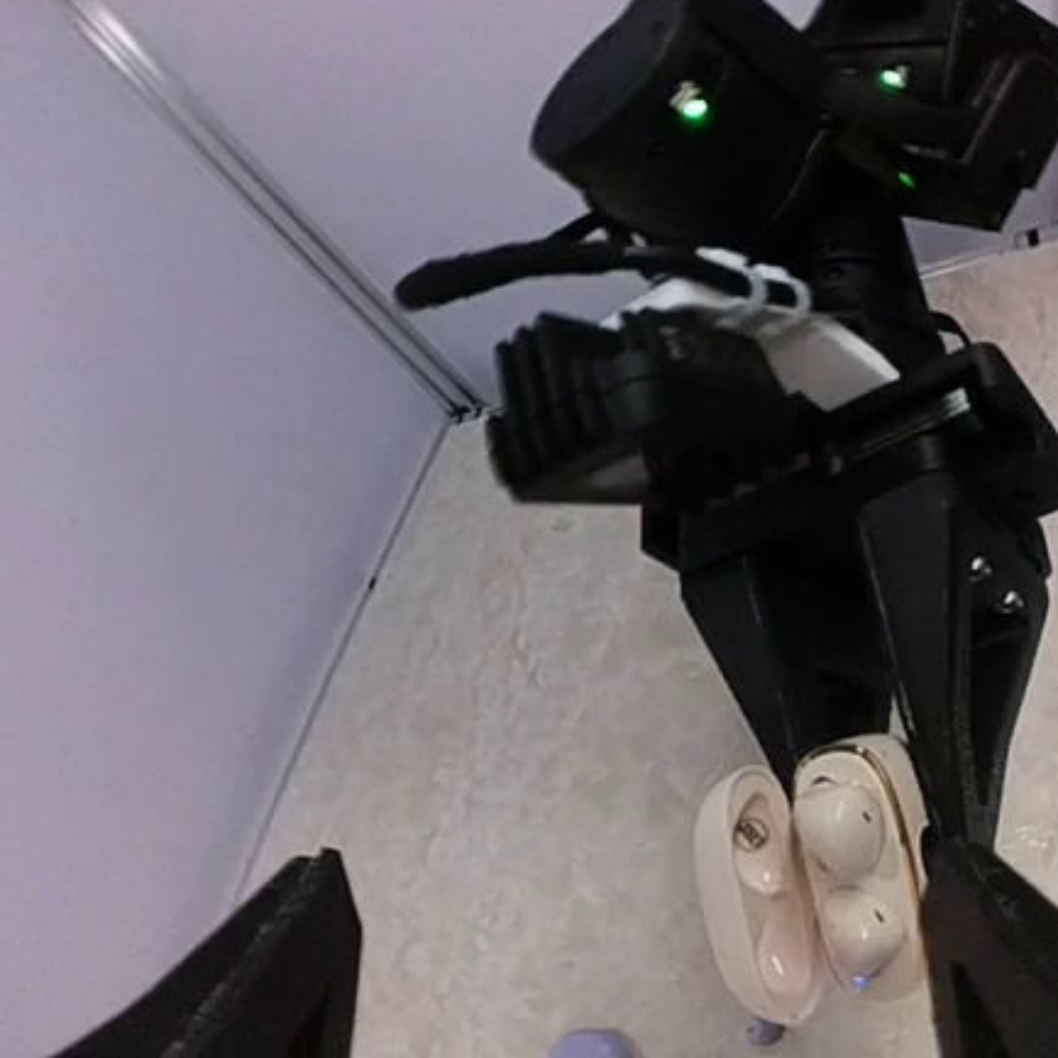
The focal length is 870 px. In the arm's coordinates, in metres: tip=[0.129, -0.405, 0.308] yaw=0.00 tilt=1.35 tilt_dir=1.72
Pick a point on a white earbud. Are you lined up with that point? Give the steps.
White earbud: at (839, 824)
Where the gripper would land if lowered vertically: (869, 1004)
Gap right in the image: about 0.008 m (measured parallel to the ground, though from here the point appears left of the landing spot)
Gap up in the image: about 0.028 m
Image right, in the arm's axes = (cos(yaw), sin(yaw)) = (cos(0.00), sin(0.00)) = (1.000, 0.000)
Image up, in the arm's axes = (-sin(yaw), cos(yaw)) = (0.000, 1.000)
Move = gap right * image right + gap up * image up = 0.008 * (1.000, 0.000) + 0.028 * (0.000, 1.000) = (0.008, 0.028) m
Goal = tip + move = (0.129, -0.405) + (0.008, 0.028) = (0.137, -0.377) m
Length of the move = sqrt(0.008^2 + 0.028^2) = 0.029 m
Lined up (within 0.02 m)? 0.029 >= 0.02, so no
